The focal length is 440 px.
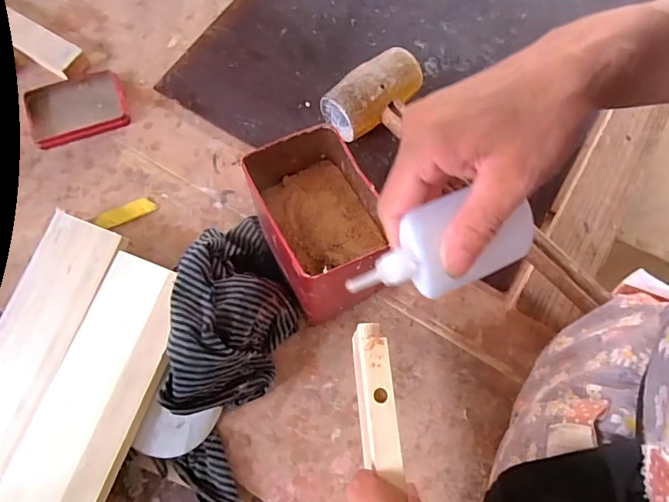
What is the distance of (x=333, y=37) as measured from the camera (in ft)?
1.778

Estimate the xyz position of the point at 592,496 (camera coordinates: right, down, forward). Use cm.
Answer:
(15.1, 14.5, 26.0)

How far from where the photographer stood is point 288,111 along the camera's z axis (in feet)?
1.678

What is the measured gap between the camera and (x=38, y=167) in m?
0.478

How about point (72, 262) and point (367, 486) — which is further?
point (72, 262)

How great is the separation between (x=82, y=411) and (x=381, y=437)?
288 millimetres

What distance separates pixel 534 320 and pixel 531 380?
6.9cm

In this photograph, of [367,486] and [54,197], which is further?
[54,197]

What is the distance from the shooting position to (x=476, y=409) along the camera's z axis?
417mm

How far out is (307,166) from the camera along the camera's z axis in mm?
370

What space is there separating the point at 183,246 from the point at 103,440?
188 millimetres

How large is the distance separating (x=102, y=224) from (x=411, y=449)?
0.380m

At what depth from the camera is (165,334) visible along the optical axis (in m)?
0.400

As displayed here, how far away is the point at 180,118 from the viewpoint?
50.6cm

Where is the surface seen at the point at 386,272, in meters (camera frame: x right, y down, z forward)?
(0.026, 0.011, 0.225)

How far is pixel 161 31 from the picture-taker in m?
0.542

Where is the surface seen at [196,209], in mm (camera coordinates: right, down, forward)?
(-147, -45, 472)

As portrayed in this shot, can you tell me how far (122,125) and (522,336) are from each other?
482 millimetres

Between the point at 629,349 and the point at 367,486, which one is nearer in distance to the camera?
the point at 367,486

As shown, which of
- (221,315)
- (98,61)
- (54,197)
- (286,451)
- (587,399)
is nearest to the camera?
(587,399)

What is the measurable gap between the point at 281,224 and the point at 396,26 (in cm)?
34.7

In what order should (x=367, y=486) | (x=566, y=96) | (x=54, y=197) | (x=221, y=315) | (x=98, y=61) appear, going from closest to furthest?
(x=566, y=96), (x=367, y=486), (x=221, y=315), (x=54, y=197), (x=98, y=61)

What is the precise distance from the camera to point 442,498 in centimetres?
39.3
